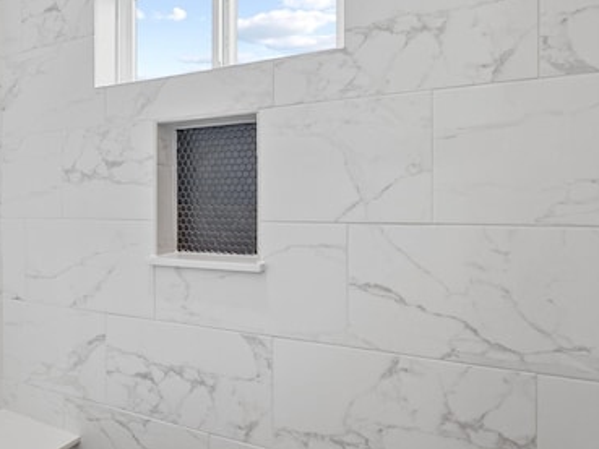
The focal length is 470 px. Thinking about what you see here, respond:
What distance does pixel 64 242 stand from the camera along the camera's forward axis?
60.9 inches

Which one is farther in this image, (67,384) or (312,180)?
(67,384)

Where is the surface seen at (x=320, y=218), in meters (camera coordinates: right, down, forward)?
(0.05, -0.02, 1.18)

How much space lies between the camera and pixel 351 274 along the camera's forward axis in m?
1.15

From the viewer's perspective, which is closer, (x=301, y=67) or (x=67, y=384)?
(x=301, y=67)

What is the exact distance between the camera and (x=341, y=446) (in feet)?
3.85

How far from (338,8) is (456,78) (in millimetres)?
412

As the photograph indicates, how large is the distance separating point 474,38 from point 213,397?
112cm

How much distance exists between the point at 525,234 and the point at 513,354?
252 millimetres

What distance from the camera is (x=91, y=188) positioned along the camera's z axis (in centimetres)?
149

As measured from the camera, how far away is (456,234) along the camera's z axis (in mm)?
1051

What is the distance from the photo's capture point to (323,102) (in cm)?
116

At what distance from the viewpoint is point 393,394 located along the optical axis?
44.1 inches

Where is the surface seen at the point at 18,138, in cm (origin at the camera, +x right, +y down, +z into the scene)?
(-102, -31, 162)

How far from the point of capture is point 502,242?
102cm

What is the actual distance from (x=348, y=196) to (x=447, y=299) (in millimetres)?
320

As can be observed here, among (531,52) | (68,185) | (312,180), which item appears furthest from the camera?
(68,185)

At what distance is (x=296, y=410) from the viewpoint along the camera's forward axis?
1.21 metres

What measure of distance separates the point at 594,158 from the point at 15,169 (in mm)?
1745

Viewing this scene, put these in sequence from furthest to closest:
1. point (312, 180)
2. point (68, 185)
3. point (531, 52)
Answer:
1. point (68, 185)
2. point (312, 180)
3. point (531, 52)

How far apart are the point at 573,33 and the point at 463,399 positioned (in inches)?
31.0

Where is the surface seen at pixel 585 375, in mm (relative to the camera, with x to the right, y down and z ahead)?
(556, 295, 975)

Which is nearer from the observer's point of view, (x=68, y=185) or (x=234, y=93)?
(x=234, y=93)
